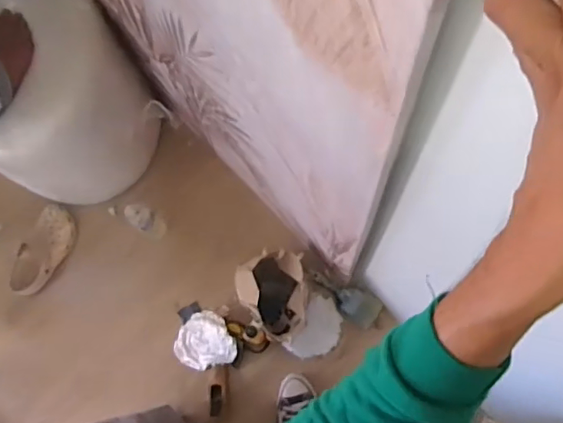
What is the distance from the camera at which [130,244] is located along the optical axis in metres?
1.542

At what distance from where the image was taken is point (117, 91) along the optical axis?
1352mm

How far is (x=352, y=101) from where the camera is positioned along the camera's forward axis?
549 millimetres

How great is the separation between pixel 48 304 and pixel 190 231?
0.450 m

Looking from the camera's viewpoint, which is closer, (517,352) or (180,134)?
(517,352)

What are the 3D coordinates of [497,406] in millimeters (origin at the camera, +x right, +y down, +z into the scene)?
(560, 506, 1350)

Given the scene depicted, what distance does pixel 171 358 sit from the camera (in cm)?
146.5

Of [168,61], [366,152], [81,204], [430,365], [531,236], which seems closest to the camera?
[531,236]

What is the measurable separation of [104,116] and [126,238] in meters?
0.353

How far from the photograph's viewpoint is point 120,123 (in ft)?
4.573

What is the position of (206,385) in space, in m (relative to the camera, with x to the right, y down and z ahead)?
(-0.197, 0.463, 1.398)

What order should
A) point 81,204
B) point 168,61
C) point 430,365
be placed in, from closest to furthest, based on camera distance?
point 430,365 < point 168,61 < point 81,204

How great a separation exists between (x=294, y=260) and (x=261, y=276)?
0.129 metres

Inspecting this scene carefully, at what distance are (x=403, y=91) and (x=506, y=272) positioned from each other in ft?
0.745

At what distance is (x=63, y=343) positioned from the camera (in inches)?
59.55

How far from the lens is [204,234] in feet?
5.074

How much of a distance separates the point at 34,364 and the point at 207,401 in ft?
1.671

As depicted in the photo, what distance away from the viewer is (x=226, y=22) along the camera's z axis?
0.707 meters

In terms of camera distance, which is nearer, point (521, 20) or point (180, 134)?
point (521, 20)

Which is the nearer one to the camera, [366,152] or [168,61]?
[366,152]

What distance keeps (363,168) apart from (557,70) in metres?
0.417

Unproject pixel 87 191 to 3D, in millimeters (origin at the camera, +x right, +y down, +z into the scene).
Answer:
(-505, -41, 1471)

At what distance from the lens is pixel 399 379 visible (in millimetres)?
315
